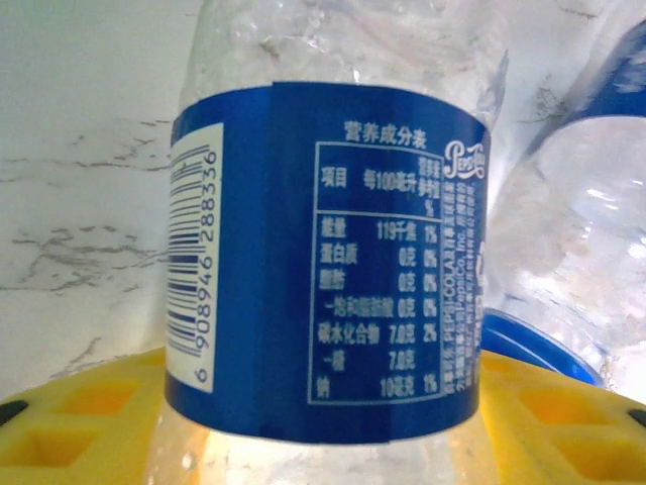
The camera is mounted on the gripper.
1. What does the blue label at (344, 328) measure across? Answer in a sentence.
Width-wise, the blue label at (344, 328) comes in at 5.3 cm.
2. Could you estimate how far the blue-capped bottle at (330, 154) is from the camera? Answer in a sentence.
The blue-capped bottle at (330, 154) sits 5.7 cm from the camera.
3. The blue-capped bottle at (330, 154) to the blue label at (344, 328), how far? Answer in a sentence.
The actual distance between the blue-capped bottle at (330, 154) and the blue label at (344, 328) is close to 2.5 cm.
